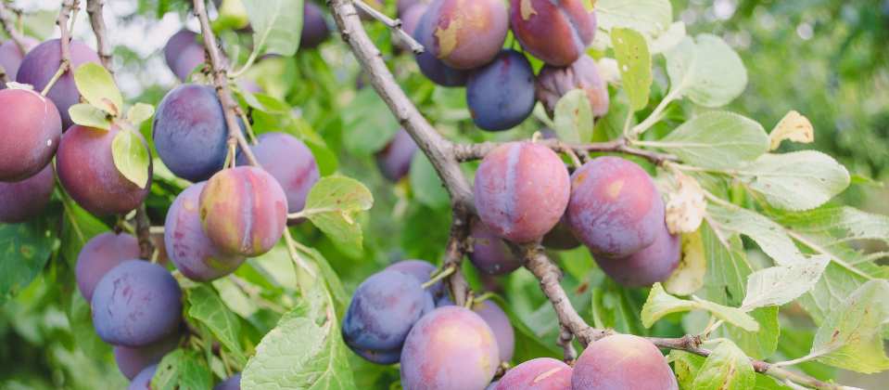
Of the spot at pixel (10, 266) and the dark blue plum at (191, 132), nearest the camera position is the dark blue plum at (191, 132).
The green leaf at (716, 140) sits 56.1 cm from the camera.
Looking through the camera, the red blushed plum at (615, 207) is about 50.4 cm away.
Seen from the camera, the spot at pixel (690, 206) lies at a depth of 54.7 cm.
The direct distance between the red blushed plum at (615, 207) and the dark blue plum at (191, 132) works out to 18.7 cm.
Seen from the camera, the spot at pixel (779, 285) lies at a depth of 46.1 cm.
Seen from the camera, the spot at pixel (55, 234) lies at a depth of 61.6 cm.
